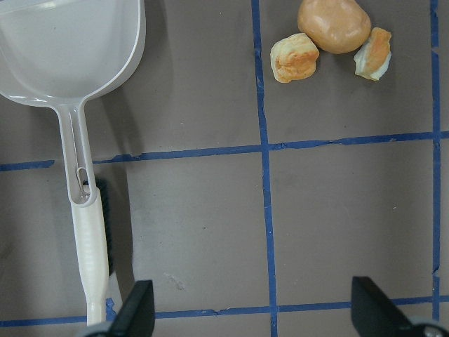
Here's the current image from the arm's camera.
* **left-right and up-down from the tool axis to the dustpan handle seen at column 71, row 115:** 7.9 inches left and 3.8 inches up.
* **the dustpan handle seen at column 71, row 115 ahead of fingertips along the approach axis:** 9.8 inches.
